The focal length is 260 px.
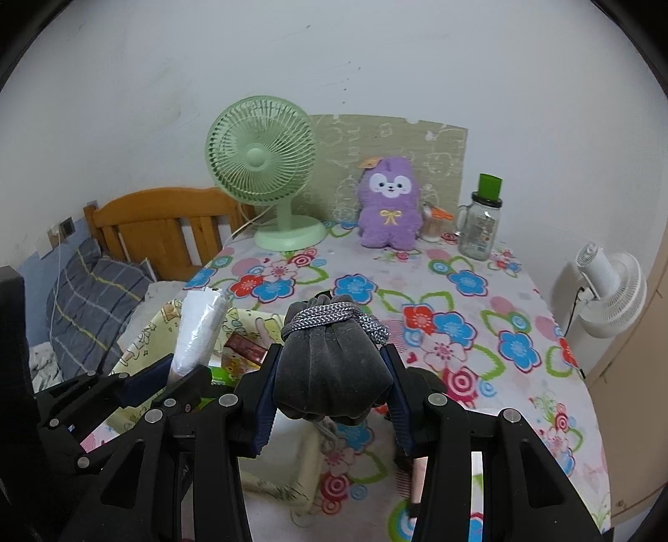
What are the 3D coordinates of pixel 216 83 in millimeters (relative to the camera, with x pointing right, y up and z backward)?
(-314, 551, -484)

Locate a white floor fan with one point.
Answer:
(606, 288)

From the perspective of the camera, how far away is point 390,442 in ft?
0.717

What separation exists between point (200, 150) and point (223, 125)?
0.331 metres

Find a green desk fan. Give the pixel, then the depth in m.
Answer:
[267, 167], 0.403 m

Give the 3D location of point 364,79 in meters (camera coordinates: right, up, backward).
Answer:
(0.076, 0.480, -0.452)

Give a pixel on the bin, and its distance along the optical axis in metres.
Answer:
(142, 334), 0.207 metres

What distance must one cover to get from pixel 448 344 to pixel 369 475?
0.206m

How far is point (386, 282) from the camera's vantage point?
445 millimetres

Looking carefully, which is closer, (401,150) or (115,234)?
(401,150)

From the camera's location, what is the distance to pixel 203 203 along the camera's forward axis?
676 mm

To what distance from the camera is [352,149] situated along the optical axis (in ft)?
1.852

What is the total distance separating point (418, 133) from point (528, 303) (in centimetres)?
44.8

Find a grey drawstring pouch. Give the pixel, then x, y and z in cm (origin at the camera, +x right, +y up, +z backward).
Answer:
(332, 375), at (0.0, -3.3, -9.2)

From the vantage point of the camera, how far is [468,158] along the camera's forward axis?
1.686 ft

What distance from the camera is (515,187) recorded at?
1.695ft

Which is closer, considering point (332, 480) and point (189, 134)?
point (332, 480)

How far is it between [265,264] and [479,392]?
1.422 feet

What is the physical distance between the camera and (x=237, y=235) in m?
0.623

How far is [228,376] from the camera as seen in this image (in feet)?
0.819

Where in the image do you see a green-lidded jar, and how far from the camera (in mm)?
(480, 225), 468 mm

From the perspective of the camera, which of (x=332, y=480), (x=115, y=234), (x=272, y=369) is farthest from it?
(x=115, y=234)

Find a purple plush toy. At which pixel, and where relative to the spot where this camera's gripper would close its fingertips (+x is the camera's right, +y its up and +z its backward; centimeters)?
[390, 209], offset (12.1, 19.6, -38.0)
